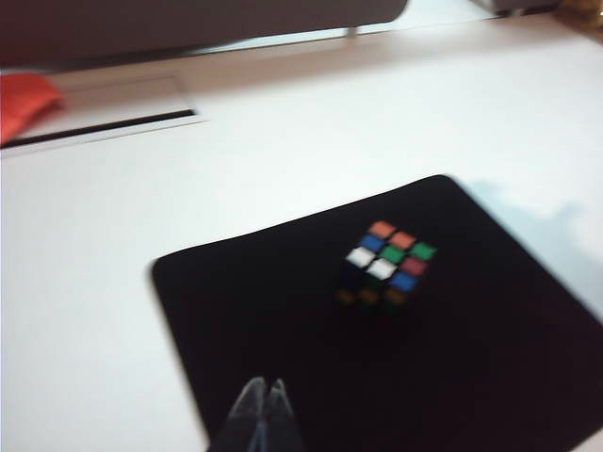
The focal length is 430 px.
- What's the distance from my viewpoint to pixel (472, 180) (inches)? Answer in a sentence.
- The distance between the lens and pixel (472, 180) is 20.6 in.
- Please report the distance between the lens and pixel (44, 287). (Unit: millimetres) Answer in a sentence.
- Looking through the camera, pixel (44, 287) is about 364 mm away.
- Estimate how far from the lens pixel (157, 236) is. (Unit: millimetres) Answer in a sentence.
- Along the camera's viewing axis, pixel (157, 236) is 412 mm out.
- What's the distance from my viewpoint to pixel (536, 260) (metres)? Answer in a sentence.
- Pixel (536, 260) appears at a camera distance of 0.444 m.
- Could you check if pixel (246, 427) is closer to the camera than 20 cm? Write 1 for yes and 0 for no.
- 1
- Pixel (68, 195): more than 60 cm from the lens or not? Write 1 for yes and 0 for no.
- 0
